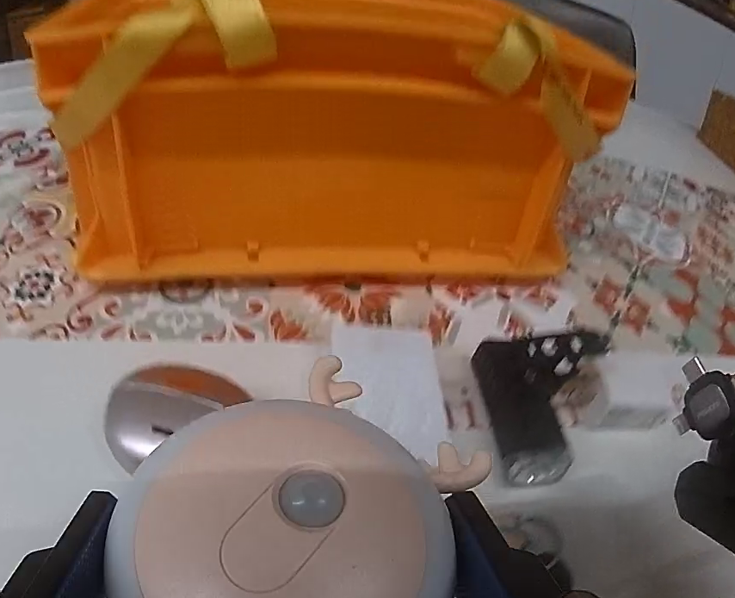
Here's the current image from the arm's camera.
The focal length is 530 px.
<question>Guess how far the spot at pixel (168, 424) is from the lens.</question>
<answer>The camera is 17.7cm from the spot at pixel (168, 424).</answer>
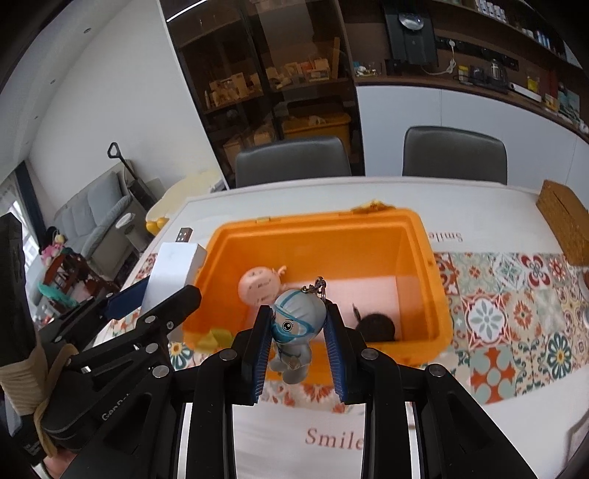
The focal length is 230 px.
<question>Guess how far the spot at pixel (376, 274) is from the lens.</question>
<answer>The camera is 35.5cm from the spot at pixel (376, 274).</answer>
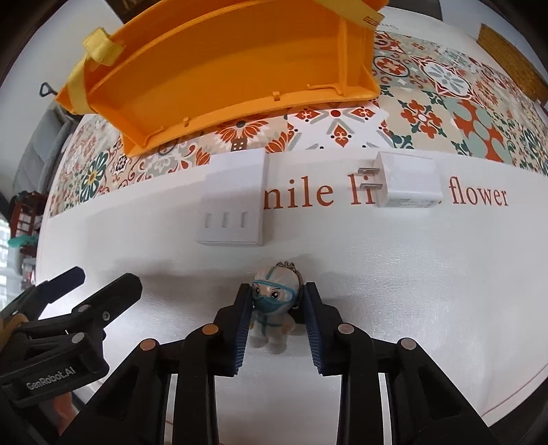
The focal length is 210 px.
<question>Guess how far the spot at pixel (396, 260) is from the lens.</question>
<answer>The camera is 12.9cm from the spot at pixel (396, 260).</answer>
